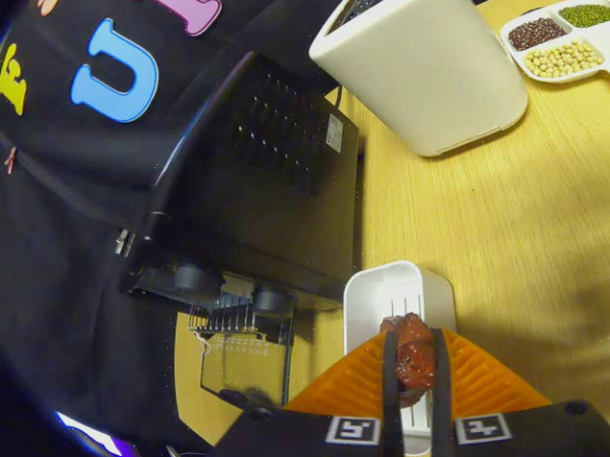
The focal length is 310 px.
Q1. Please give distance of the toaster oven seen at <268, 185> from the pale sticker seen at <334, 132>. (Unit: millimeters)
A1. 125 mm

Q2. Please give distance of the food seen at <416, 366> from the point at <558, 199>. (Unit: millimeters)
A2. 163 mm

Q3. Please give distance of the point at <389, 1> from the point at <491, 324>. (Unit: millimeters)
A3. 247 mm

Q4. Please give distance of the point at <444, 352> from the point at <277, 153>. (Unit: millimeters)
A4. 215 mm

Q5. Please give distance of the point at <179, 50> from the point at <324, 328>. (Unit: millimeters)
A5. 735 mm

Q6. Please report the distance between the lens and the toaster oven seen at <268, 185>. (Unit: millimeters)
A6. 245 mm

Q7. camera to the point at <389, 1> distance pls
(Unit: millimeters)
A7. 137 mm

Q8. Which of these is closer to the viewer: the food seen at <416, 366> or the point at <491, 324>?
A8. The food seen at <416, 366>

